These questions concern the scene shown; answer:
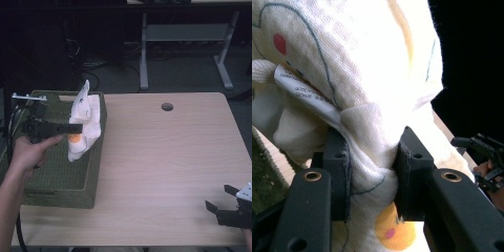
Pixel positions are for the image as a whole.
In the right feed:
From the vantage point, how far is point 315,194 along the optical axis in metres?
0.06

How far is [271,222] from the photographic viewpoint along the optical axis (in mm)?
62

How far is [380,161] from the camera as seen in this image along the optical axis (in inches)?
3.44

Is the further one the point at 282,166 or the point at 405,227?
the point at 282,166

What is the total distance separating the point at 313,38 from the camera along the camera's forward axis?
76mm

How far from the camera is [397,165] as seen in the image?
89 millimetres

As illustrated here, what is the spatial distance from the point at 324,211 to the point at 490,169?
1.606ft

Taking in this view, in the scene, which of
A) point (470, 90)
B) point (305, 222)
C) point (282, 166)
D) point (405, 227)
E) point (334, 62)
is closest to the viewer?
point (305, 222)

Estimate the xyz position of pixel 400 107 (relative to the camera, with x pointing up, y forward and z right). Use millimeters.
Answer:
(7, 87, 8)

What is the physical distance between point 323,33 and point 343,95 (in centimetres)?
2.3

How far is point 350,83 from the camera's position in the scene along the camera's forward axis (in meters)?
0.08

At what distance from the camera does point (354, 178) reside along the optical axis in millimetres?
86

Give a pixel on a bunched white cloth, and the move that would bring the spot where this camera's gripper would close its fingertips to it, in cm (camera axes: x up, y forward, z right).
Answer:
(345,68), offset (2.6, -3.5, -0.6)

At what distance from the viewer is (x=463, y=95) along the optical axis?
0.74m

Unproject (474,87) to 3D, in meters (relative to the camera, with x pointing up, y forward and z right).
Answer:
(0.114, 0.718, 0.285)

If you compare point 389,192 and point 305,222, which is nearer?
point 305,222

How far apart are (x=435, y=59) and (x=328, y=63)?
4.5cm
